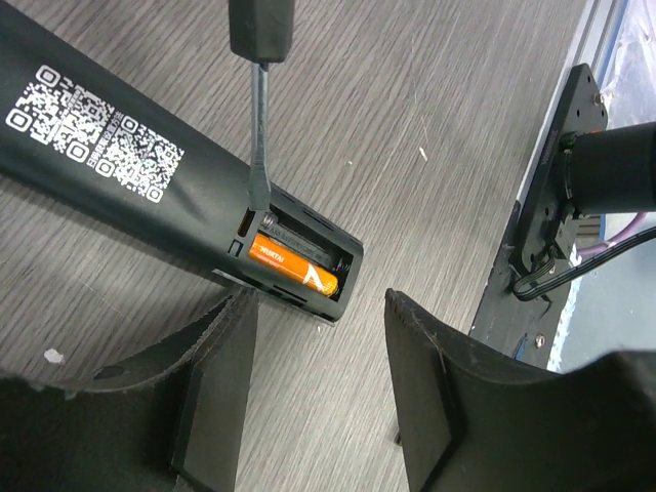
Estimate depth: the orange cylindrical battery near (264, 251).
Options: 144 millimeters | 85 millimeters
144 millimeters
Left or right of the claw is the orange cylindrical battery near (264, 251)?
Options: left | right
left
By how much, and which way, is the screwdriver near (260, 23) off to the side of the gripper? A rough figure will do.
left by 10 millimeters
